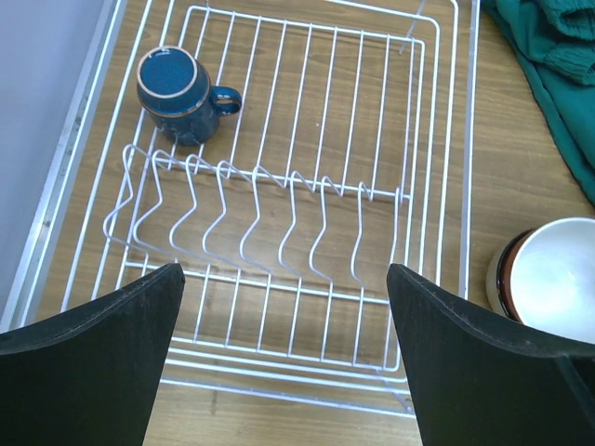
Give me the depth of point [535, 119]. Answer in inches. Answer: approximately 17.1 inches
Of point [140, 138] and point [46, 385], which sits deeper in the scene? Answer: point [140, 138]
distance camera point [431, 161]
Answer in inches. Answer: approximately 16.3 inches
